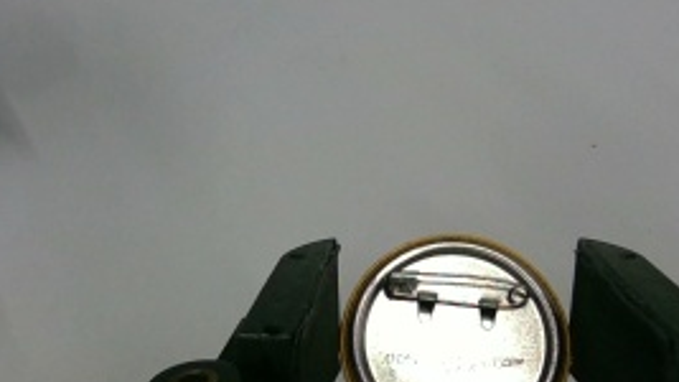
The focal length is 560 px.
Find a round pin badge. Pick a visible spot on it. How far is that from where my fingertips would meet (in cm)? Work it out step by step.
Where the fingertips would meet: at (452, 278), depth ≈ 11.2 cm
Round pin badge: at (456, 345), depth ≈ 8.9 cm
Ahead = object depth − fingertip depth = 8.9 − 11.2 = -2.3 cm
Right of the fingertips ≈ -0.1 cm
Down from the fingertips ≈ 0.9 cm
Total distance = √(ahead² + right² + down²) = √((-2.3)² + (-0.1)² + 0.9²) = 2.5 cm
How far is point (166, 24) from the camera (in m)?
0.223
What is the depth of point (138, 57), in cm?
21.4
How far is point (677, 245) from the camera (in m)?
0.174
